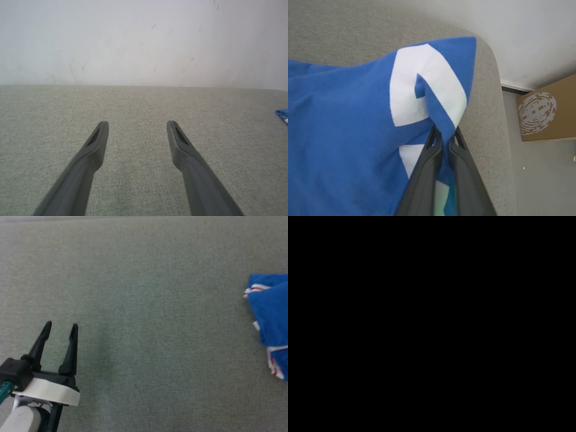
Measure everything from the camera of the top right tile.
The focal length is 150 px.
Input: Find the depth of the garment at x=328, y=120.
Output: Its depth is about 0.147 m.
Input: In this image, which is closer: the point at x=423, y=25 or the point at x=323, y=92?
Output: The point at x=323, y=92 is closer to the camera.
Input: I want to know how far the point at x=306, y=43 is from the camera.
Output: About 0.196 m.
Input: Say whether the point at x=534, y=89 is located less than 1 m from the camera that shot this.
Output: yes
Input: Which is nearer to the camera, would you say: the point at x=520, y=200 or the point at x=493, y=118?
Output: The point at x=493, y=118 is the nearer one.
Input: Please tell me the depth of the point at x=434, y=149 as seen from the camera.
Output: I'd estimate 0.077 m.
